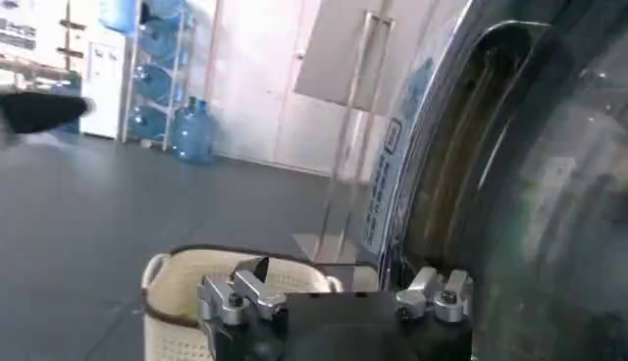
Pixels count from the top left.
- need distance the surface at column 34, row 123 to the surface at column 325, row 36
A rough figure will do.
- 4 feet.
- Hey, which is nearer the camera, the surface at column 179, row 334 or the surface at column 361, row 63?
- The surface at column 179, row 334.
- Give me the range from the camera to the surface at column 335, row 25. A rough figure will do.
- 4 feet.
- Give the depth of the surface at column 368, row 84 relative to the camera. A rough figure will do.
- 4 feet.
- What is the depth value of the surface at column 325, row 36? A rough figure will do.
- 4 feet.
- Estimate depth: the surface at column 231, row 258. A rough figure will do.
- 3 feet.
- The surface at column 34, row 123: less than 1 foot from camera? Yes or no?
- Yes.
